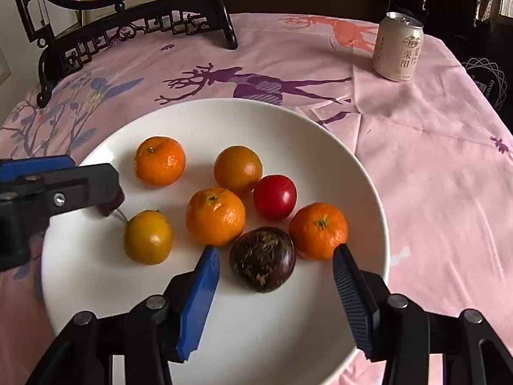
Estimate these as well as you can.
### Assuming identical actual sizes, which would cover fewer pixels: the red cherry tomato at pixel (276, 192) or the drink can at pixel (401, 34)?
the drink can

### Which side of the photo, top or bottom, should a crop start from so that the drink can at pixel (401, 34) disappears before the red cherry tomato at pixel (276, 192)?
top

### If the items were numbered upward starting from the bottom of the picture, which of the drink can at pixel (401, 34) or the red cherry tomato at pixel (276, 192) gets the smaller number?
the red cherry tomato

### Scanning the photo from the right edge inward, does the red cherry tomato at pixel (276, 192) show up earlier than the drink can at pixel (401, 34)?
no

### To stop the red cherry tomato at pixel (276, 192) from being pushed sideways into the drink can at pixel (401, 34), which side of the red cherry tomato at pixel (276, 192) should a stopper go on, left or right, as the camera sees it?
right

